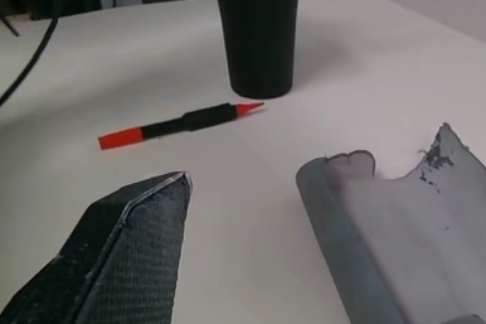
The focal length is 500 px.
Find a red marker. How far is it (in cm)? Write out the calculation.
Location: (195, 120)
Edge pixels: (99, 145), (263, 104)
Apparent size = √((263 - 99)² + (145 - 104)²) = 169 px
Physical size ≈ 14.1 cm
Distance = focal length × physical size / apparent size = 500 × 14.1 / 169 = 41.7 cm
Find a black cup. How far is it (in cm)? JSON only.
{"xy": [257, 44], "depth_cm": 43.2}
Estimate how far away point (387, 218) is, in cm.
32.3
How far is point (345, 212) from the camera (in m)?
0.30
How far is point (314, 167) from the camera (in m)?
0.33
